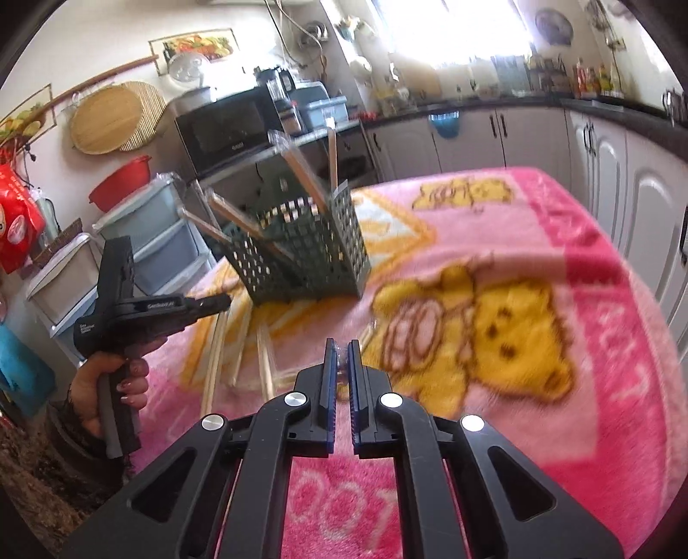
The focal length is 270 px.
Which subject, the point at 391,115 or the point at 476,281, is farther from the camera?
the point at 391,115

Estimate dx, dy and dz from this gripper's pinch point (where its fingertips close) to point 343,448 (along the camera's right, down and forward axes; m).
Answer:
(0.000, 0.085, 0.038)

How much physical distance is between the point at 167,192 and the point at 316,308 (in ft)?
2.56

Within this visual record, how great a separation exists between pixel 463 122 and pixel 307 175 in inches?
54.76

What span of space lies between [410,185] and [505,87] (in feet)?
5.05

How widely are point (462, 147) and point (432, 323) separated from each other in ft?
4.65

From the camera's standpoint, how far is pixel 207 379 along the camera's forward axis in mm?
276

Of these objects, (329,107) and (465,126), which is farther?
(329,107)

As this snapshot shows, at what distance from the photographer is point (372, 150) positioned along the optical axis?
61.55 inches

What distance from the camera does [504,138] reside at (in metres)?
1.06

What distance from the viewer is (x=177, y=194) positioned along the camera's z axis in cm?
80.0

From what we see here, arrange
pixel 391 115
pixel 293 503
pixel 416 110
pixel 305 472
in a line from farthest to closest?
pixel 391 115 → pixel 416 110 → pixel 305 472 → pixel 293 503

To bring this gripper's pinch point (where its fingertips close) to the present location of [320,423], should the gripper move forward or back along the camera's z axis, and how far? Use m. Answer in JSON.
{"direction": "back", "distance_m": 0.055}

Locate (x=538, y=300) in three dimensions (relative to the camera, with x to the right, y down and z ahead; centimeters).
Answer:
(19.2, 1.7, 20.6)

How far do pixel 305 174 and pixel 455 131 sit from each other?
136.3 cm

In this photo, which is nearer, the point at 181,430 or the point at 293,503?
the point at 293,503

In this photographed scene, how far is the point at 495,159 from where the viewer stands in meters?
1.17

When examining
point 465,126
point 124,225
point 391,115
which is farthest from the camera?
point 391,115

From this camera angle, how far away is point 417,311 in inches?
10.25

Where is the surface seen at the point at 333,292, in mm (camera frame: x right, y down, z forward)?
(-11, 11, 324)

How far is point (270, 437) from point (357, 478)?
0.13 meters

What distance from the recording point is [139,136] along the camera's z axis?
2.600 feet

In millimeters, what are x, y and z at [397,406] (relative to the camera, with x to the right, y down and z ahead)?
(18, 39, 76)

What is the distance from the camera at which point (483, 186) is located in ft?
1.54

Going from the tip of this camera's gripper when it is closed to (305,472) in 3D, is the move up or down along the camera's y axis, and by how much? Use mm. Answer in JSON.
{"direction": "down", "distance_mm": 103}

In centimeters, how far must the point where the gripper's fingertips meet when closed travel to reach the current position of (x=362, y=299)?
18.1

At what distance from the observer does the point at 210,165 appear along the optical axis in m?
0.81
